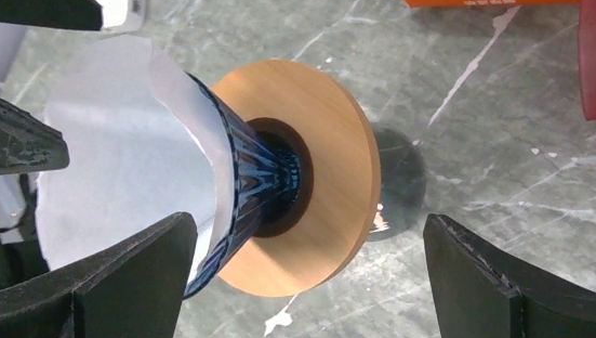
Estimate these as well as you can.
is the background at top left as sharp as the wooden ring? No, the top left background is blurrier than the ring.
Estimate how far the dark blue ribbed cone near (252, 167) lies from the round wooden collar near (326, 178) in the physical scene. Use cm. about 4.6 cm
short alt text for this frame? Blue and white cone in a wooden ring
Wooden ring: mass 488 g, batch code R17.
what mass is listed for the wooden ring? 488 g
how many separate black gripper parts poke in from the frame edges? Four
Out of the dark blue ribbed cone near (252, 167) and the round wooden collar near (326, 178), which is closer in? the dark blue ribbed cone
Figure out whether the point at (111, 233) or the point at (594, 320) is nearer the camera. the point at (594, 320)
